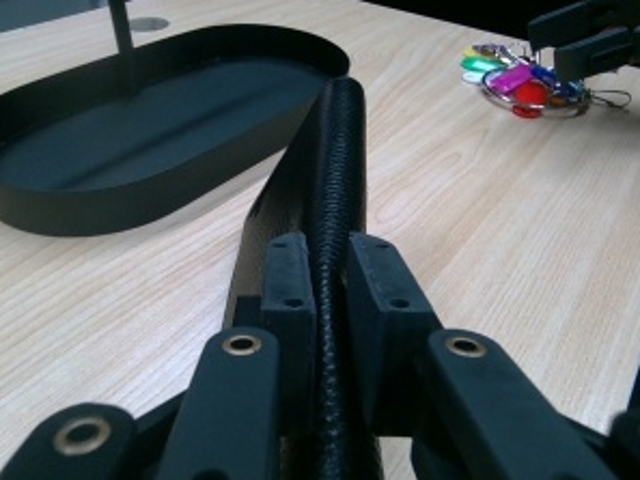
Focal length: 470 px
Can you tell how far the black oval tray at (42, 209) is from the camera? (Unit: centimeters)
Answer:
23.1
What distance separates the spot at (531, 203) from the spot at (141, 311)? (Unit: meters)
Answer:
0.240
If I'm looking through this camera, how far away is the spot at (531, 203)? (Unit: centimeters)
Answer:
30.3
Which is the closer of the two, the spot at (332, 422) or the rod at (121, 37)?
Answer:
spot at (332, 422)
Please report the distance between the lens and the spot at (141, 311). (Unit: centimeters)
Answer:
21.2
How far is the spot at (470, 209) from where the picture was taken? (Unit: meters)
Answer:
0.293
